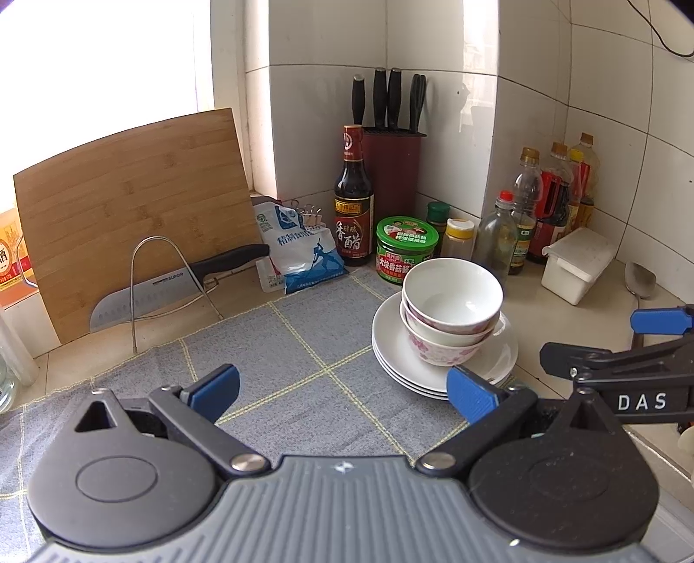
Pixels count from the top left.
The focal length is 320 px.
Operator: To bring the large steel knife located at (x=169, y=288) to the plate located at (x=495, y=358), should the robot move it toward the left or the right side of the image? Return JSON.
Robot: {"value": "right"}
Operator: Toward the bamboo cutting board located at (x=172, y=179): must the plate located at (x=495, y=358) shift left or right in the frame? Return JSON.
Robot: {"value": "left"}
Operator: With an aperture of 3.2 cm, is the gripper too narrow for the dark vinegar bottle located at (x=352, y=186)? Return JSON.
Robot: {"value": true}
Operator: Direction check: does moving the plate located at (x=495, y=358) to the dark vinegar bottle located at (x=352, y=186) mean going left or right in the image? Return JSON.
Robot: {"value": "left"}
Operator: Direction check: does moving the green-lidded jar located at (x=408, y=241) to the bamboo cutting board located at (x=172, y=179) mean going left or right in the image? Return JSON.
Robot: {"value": "left"}
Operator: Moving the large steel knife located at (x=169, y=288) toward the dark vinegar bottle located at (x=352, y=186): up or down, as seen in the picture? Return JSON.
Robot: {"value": "up"}
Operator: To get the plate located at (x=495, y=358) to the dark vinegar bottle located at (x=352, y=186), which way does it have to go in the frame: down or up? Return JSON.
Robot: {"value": "up"}
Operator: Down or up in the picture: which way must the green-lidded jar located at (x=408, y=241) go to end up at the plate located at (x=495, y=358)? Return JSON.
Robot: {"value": "down"}
